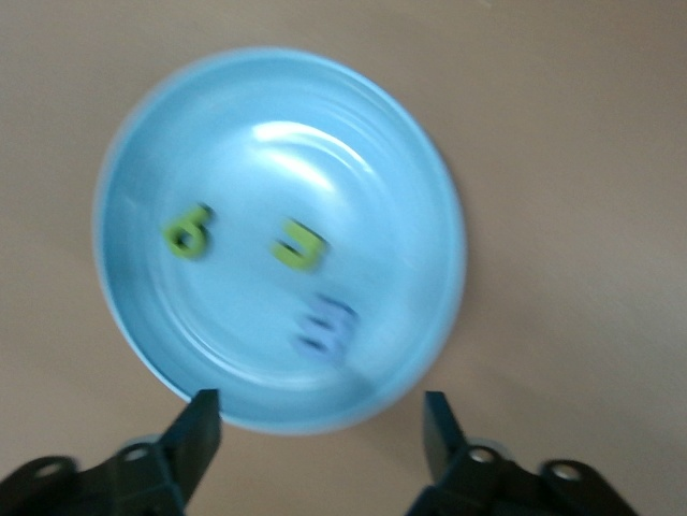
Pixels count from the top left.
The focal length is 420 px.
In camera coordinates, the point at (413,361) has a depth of 21 cm.
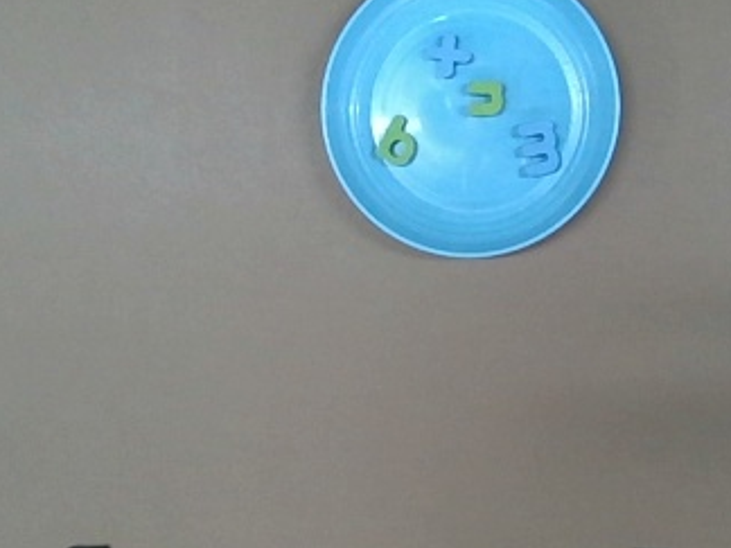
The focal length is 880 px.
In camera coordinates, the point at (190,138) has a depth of 63 cm.
